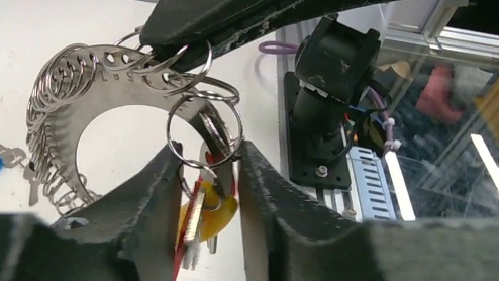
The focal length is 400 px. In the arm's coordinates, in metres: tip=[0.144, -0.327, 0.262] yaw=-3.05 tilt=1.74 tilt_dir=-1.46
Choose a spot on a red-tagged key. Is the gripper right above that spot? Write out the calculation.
Red-tagged key: pixel (183, 233)
Where the gripper would land: (211, 148)
Offset right in the image ≈ -0.008 m
Offset up in the image ≈ -0.033 m
Image right, in the arm's axes = (cos(yaw), sin(yaw)) = (cos(-3.05), sin(-3.05)) = (-0.996, -0.091)
Image up, in the arm's axes = (-sin(yaw), cos(yaw)) = (0.091, -0.996)
Move = offset right * image right + offset up * image up = -0.008 * (-0.996, -0.091) + (-0.033) * (0.091, -0.996) = (0.005, 0.034) m
Target = tip + move = (0.144, -0.327) + (0.005, 0.034) = (0.149, -0.293) m
Length of the move = sqrt(0.005^2 + 0.034^2) = 0.034 m
Lined up (within 0.02 m)? 0.034 >= 0.02, so no
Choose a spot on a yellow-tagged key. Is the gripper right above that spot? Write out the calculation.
Yellow-tagged key: pixel (216, 220)
Where the gripper would land: (211, 148)
Offset right in the image ≈ 0.003 m
Offset up in the image ≈ -0.023 m
Image right, in the arm's axes = (cos(yaw), sin(yaw)) = (cos(-3.05), sin(-3.05)) = (-0.996, -0.091)
Image up, in the arm's axes = (-sin(yaw), cos(yaw)) = (0.091, -0.996)
Move = offset right * image right + offset up * image up = 0.003 * (-0.996, -0.091) + (-0.023) * (0.091, -0.996) = (-0.005, 0.023) m
Target = tip + move = (0.144, -0.327) + (-0.005, 0.023) = (0.139, -0.304) m
Length of the move = sqrt((-0.005)^2 + 0.023^2) = 0.024 m
Lined up (within 0.02 m)? 0.024 >= 0.02, so no
